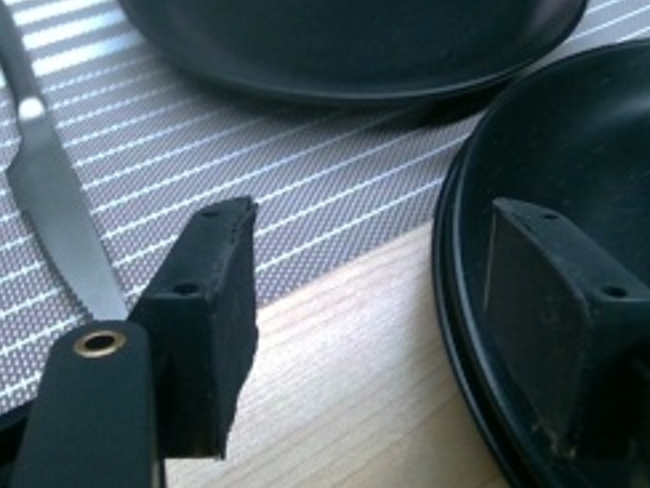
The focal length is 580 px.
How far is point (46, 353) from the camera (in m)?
0.16
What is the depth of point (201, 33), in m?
0.25
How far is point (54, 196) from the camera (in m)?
0.20
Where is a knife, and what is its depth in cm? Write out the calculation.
Position in the image: (54, 188)
Edge pixels: (10, 169), (61, 148)
Size in the image = √((61 − 10)² + (169 − 148)²) = 55 px
Actual size ≈ 1.9 cm
Depth = focal length × actual size / size in the image = 580 × 1.9 / 55 = 20.0 cm
